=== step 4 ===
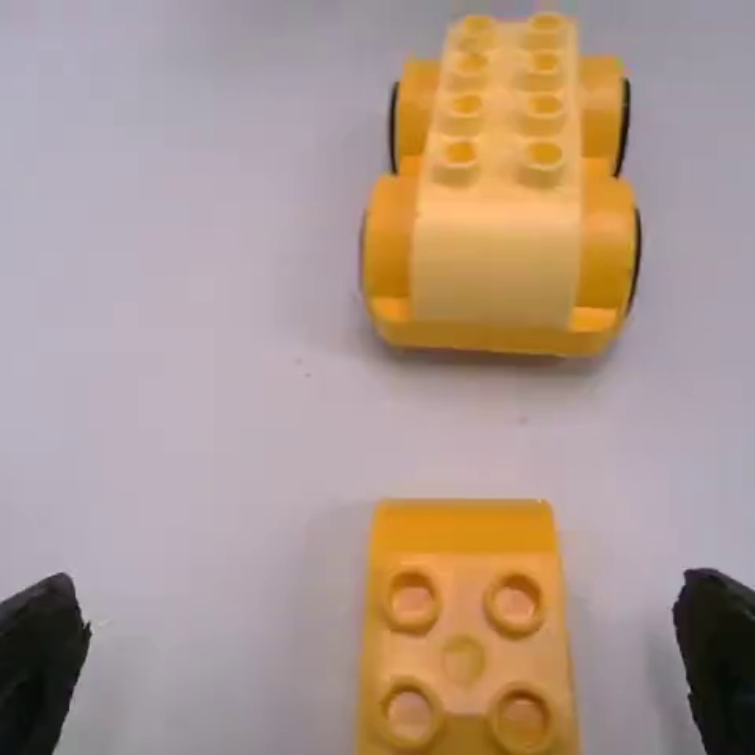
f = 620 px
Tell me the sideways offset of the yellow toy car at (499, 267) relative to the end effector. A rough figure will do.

right: 2 cm

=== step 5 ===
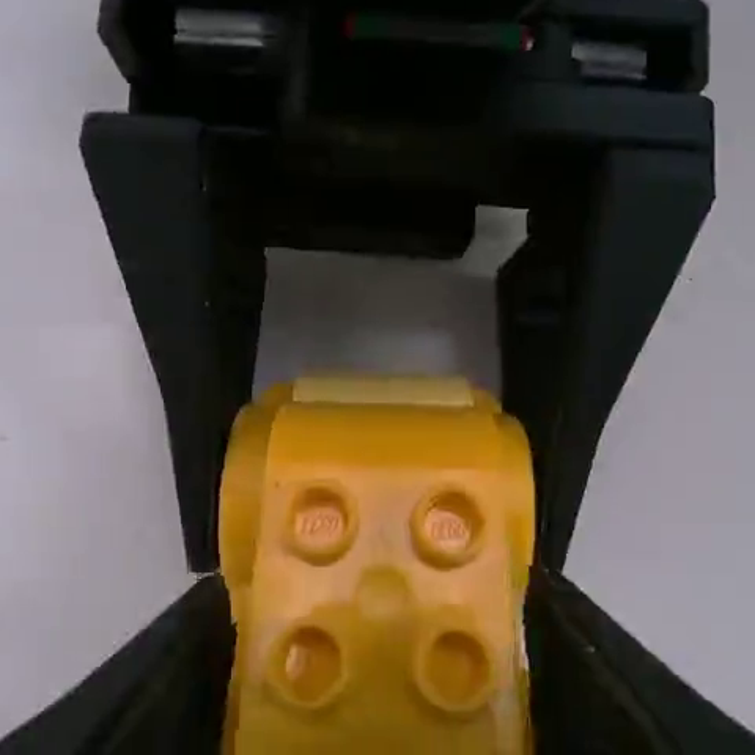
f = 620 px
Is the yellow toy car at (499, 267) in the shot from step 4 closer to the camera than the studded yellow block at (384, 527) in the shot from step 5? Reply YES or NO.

NO

